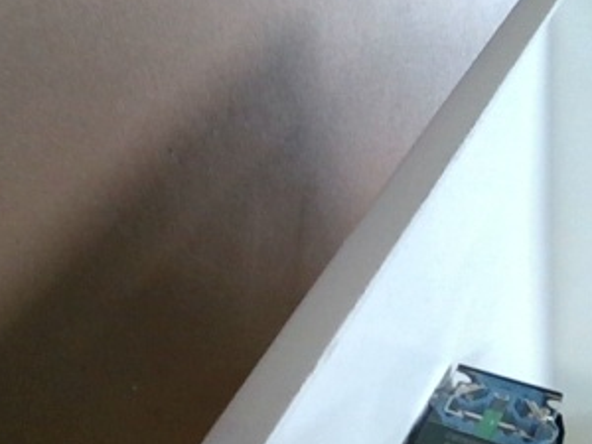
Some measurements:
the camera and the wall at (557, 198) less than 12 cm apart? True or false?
false
